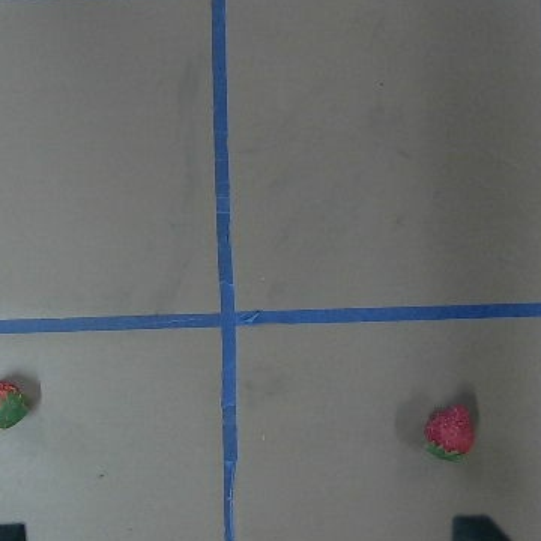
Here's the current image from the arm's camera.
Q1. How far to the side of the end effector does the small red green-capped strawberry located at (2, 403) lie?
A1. My estimate is 136 millimeters to the left.

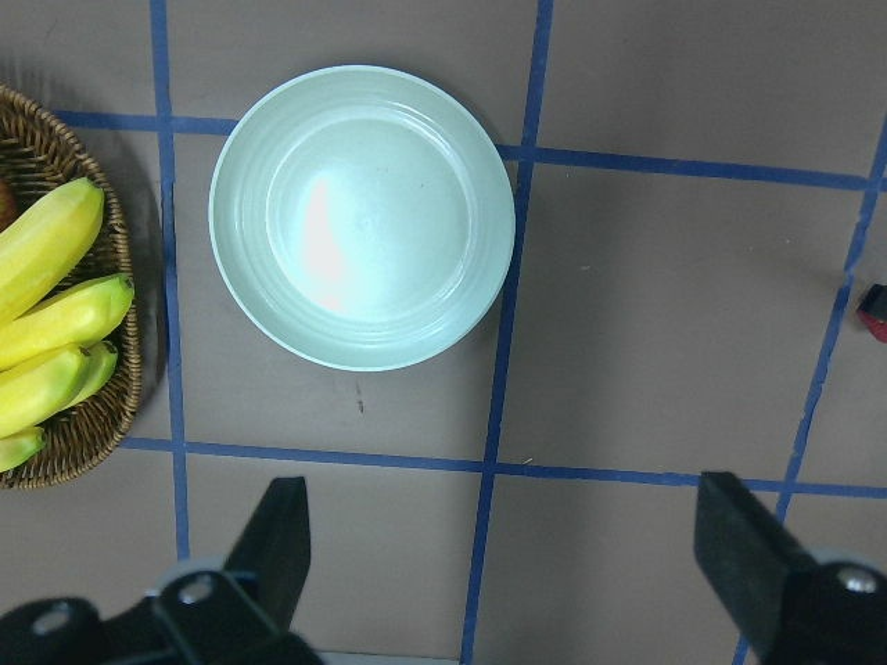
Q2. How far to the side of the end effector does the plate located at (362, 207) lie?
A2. My estimate is 80 millimeters to the left.

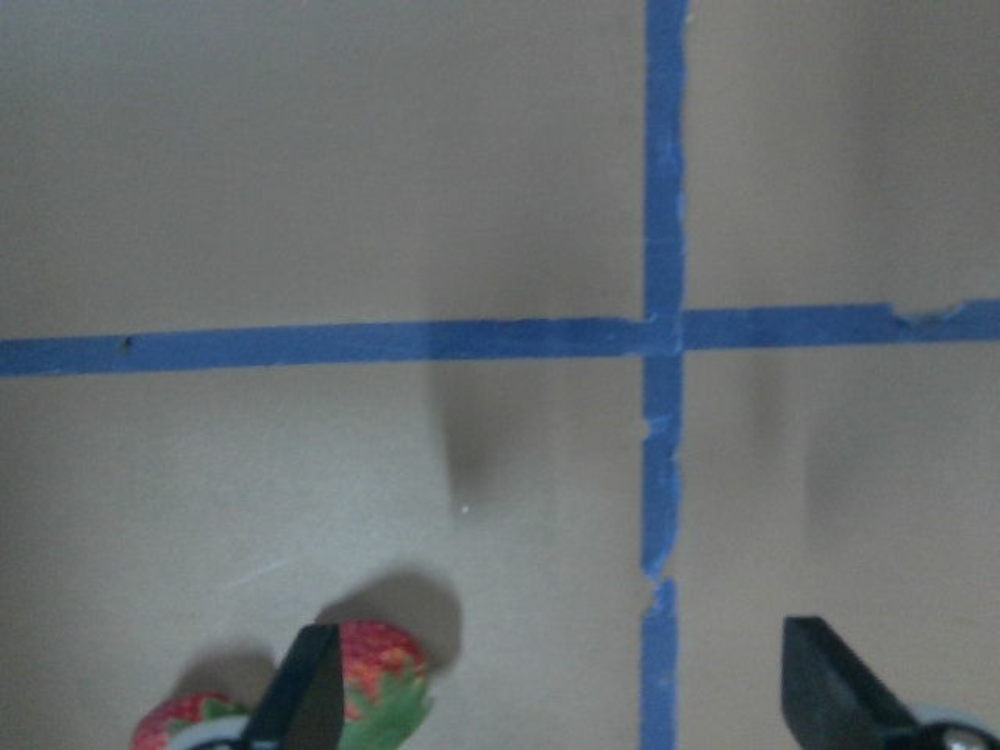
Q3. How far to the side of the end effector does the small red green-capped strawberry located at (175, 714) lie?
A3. My estimate is 94 millimeters to the left.

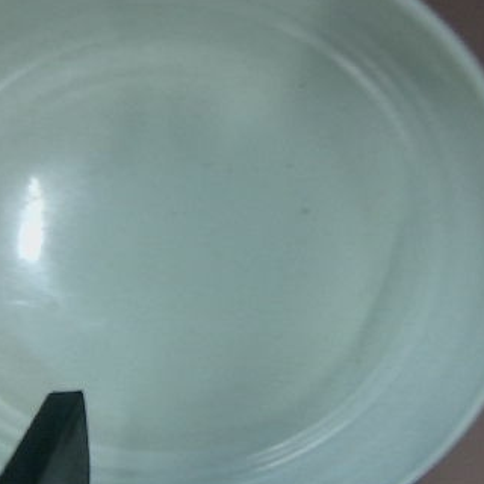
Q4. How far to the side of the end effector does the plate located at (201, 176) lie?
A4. My estimate is 24 millimeters to the left.

